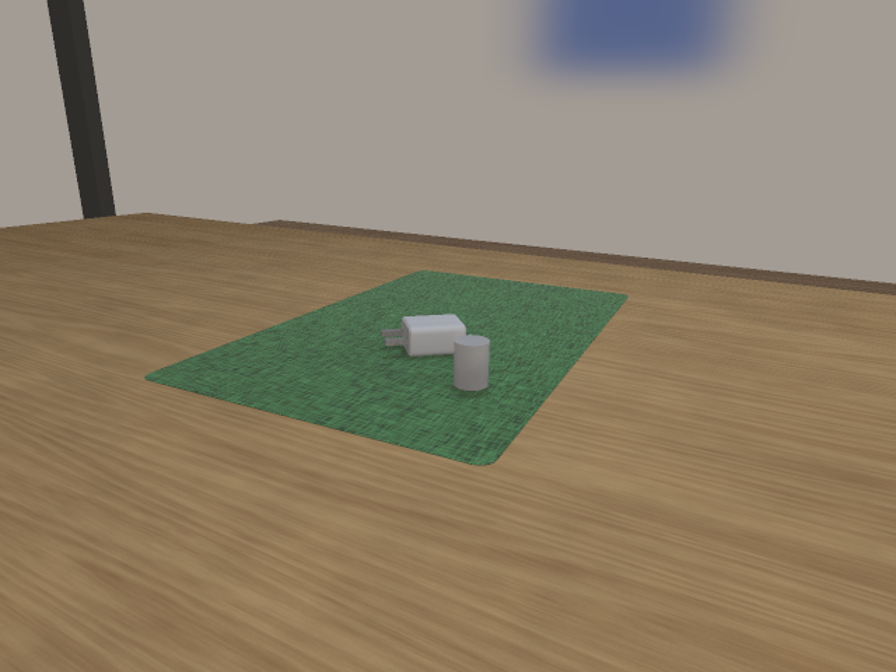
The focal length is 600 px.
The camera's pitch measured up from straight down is 72 degrees.
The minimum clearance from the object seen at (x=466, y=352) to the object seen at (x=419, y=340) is 4.5 centimetres.
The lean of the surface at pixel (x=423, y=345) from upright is 1 degree.
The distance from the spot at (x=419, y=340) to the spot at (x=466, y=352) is 7.0 centimetres.
